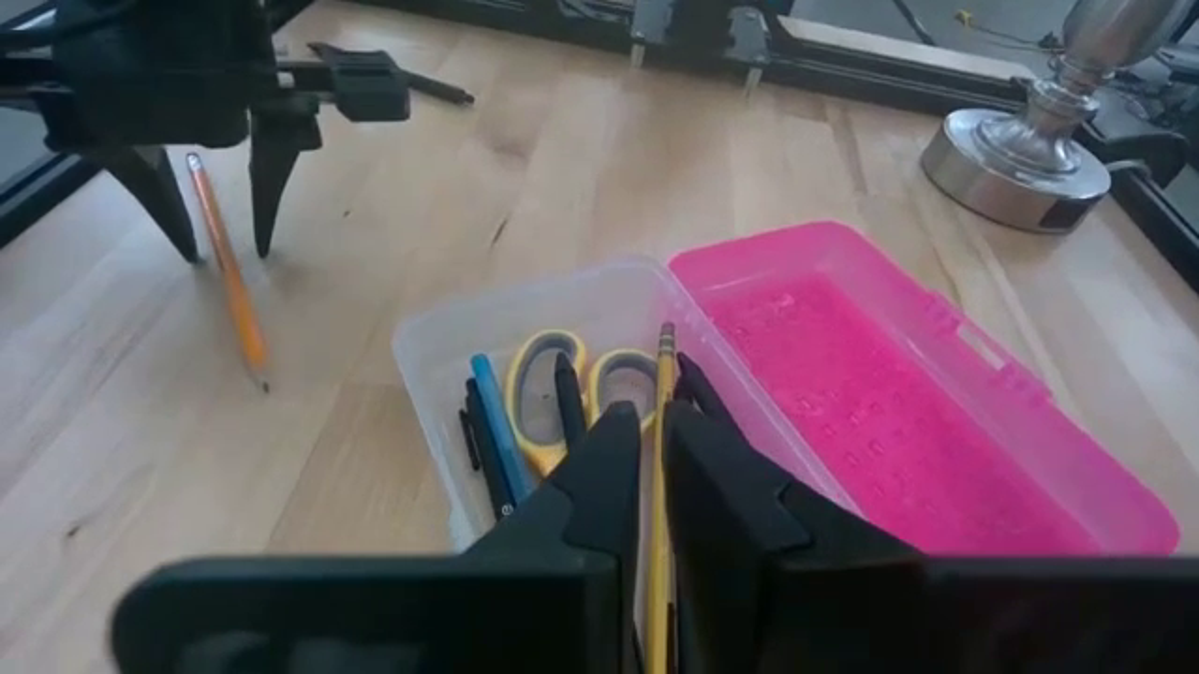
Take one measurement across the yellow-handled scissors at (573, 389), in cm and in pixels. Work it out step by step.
Actual size ≈ 7.2 cm
Endpoints: (510, 418), (650, 356)
Apparent size = √((650 − 510)² + (418 − 356)²) = 153 px
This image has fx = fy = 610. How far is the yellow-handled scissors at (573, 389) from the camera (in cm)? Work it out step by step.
Distance from the camera = focal length × actual size / apparent size = 610 × 7.2 / 153 = 28.7 cm
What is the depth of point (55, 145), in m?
0.241
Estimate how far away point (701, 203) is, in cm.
41.0
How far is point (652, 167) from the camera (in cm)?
43.3
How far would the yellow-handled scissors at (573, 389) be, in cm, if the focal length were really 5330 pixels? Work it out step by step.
Distance from the camera = focal length × actual size / apparent size = 5330 × 7.2 / 153 = 250.8 cm
